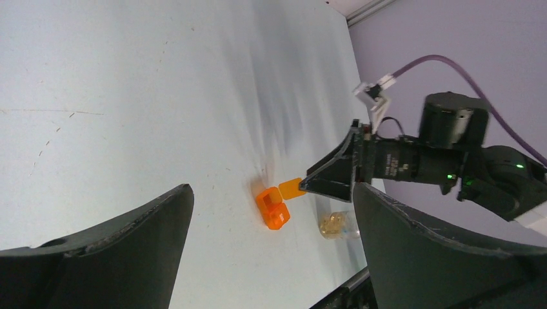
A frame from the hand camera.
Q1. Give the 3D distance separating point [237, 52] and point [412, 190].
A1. approx 0.65 m

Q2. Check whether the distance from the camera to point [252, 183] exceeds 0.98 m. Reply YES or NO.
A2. NO

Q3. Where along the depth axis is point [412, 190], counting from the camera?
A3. It's roughly 0.82 m from the lens.

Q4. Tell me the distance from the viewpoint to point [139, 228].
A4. Approximately 0.09 m.

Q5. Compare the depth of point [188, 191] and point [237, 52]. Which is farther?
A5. Point [237, 52] sits farther back.

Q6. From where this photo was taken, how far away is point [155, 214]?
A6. Close to 0.10 m.

